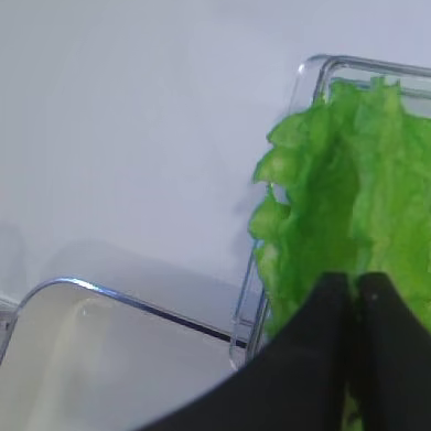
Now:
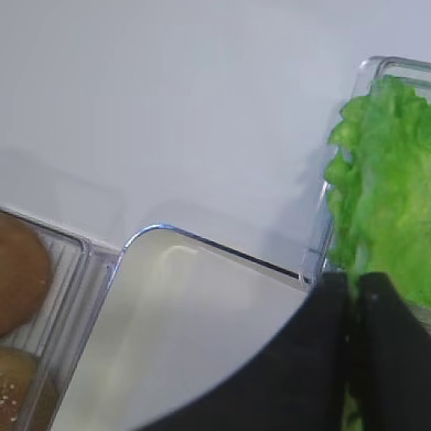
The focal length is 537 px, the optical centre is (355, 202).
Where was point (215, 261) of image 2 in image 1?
[136, 319]
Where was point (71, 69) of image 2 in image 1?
out of view
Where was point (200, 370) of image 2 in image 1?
out of view
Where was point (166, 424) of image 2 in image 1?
on the gripper
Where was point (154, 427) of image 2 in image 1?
on the gripper
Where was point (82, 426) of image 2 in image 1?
out of view
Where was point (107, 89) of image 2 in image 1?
out of view
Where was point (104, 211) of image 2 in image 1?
[0, 258]
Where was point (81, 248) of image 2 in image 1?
out of view
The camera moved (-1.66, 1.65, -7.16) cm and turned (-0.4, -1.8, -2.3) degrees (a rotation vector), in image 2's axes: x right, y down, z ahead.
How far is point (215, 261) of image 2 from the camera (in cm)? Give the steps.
Same point in image 1: (136, 319)
Lens distortion: small
Corrected for the turn = (136, 319) rotated by (0.4, 1.8, 2.3) degrees = (151, 305)
Parallax in x = 151 - 215 = -64 px
Pixels from centre = 151 - 355 = -204 px
Depth = (focal length * move right - pixels from centre * move ahead) / parallax = (537 * (-1.66) - (-204) * (-7.16)) / (-64) = (-891.42 - 1460.64) / (-64) = -2352.06 / (-64) = 36.8 cm
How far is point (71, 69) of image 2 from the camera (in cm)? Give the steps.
Same point in image 1: out of view, so can't triangulate
Depth ~ 44.3 cm
